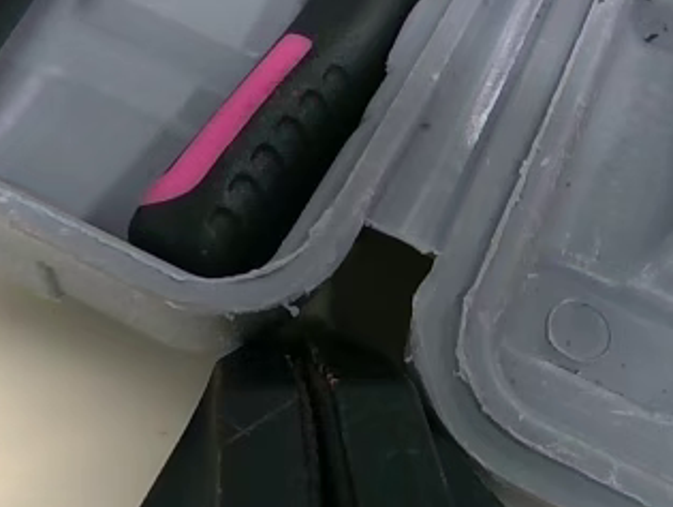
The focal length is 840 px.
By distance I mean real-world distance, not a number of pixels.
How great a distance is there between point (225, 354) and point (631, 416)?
0.039 meters

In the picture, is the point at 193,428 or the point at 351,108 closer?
the point at 193,428

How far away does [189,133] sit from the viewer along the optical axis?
100mm

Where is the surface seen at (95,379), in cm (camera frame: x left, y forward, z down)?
(2.7, 9.1, 1.4)

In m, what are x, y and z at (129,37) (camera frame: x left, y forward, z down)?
(0.027, 0.107, -0.028)

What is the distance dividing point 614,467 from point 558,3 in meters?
0.055

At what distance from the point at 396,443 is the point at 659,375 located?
42 mm

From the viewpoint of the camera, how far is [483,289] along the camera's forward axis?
0.271 ft

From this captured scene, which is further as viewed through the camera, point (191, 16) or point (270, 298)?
point (191, 16)

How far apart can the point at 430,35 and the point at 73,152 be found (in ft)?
0.141

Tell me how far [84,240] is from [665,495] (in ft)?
0.189

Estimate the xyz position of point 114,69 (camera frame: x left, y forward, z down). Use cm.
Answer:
(2.8, 10.4, -2.3)

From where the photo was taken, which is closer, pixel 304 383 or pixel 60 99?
pixel 304 383

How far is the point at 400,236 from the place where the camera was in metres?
0.083

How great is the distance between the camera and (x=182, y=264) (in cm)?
8.3

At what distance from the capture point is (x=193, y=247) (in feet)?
0.272

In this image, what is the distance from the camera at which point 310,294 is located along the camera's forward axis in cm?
8.4

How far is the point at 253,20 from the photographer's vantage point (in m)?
0.112

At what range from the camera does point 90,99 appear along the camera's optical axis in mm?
101

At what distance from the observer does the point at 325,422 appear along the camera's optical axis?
0.241ft

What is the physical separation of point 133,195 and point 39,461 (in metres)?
0.031
